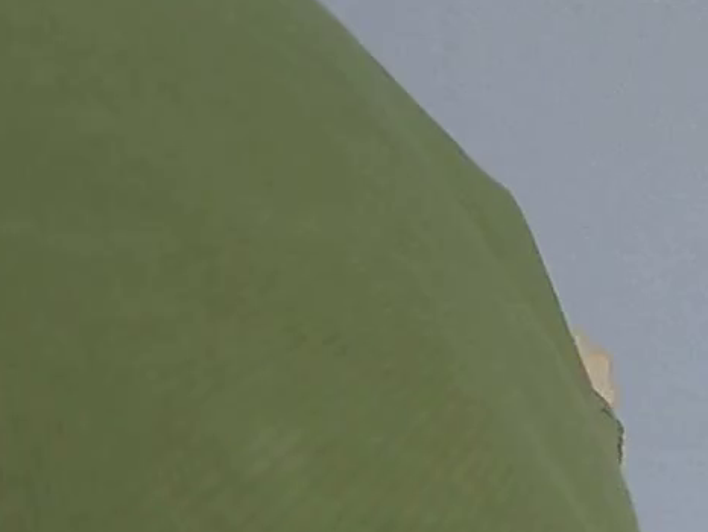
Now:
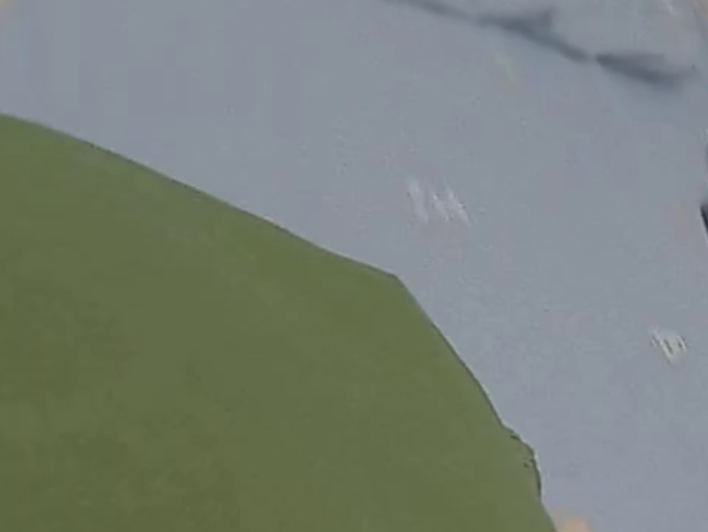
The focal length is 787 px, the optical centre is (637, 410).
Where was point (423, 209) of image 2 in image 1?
out of view
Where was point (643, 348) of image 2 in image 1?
out of view
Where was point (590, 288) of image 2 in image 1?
out of view
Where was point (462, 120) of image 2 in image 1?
out of view
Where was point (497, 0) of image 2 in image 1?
out of view
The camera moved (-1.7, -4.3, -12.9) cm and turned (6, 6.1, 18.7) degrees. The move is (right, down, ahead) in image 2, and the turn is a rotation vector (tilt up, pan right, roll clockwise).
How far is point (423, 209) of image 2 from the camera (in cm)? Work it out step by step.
Match in image 1: out of view, so can't triangulate
Depth ≈ 50.2 cm
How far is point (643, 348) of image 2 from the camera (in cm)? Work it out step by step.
Match in image 1: out of view, so can't triangulate
Depth ≈ 62.2 cm
